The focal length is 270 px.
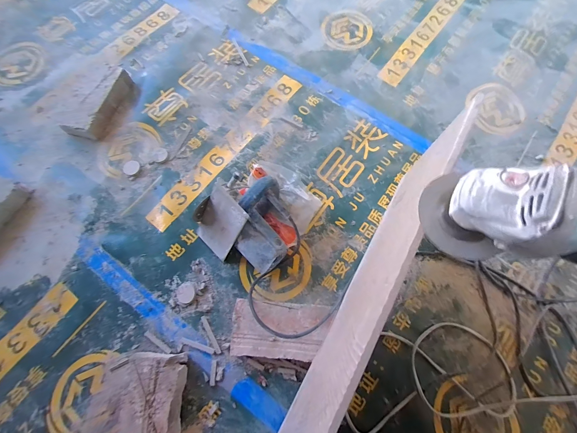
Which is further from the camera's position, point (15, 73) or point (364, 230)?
point (15, 73)

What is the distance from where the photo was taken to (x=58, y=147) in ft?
2.347

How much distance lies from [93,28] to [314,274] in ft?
3.353

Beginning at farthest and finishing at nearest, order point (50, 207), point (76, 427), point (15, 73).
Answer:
point (15, 73), point (50, 207), point (76, 427)

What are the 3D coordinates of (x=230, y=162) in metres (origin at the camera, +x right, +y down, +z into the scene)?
(-0.151, -0.138, 0.687)

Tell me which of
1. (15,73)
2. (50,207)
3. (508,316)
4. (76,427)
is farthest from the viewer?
(15,73)

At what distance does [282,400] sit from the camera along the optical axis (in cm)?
52.3

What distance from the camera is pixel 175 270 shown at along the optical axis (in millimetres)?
606

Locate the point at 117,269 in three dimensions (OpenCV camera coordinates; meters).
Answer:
(-0.398, 0.123, 0.618)

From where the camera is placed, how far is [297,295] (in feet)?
1.948

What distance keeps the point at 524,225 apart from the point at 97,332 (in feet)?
2.445

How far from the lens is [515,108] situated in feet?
2.467

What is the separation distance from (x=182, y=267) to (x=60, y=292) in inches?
11.76

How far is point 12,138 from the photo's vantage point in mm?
748

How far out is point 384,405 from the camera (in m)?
0.521

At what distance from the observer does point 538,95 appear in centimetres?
76.4

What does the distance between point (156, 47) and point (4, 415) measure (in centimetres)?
96.6

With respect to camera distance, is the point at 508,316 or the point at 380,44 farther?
the point at 380,44

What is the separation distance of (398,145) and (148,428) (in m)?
0.821

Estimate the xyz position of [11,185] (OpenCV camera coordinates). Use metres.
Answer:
(-0.701, -0.080, 0.673)

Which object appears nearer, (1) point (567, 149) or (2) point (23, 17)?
(1) point (567, 149)

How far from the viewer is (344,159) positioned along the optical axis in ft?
2.296

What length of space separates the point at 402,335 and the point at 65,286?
770 millimetres
